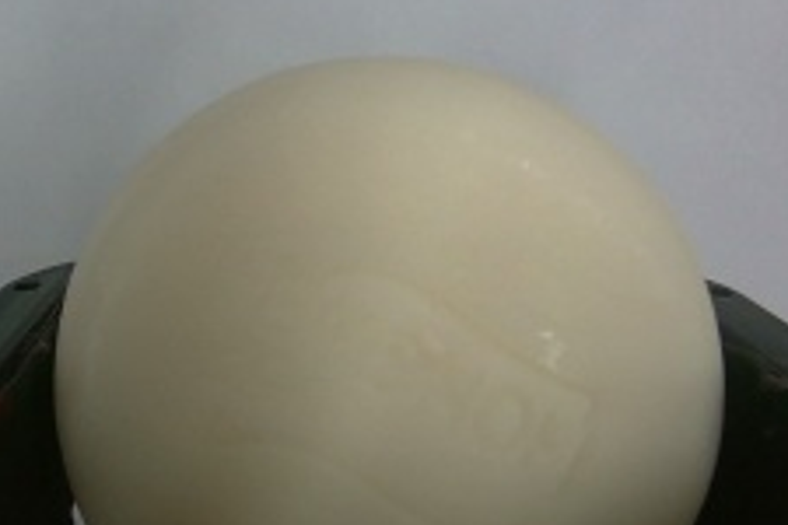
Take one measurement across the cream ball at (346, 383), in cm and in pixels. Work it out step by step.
Physical span ≈ 6.1 cm
Opposite edges: (57, 383), (719, 383)
Span in the image = 719 − 57 = 662 px
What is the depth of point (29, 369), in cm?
7.6
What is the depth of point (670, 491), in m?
0.07
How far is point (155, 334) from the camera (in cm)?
6.5
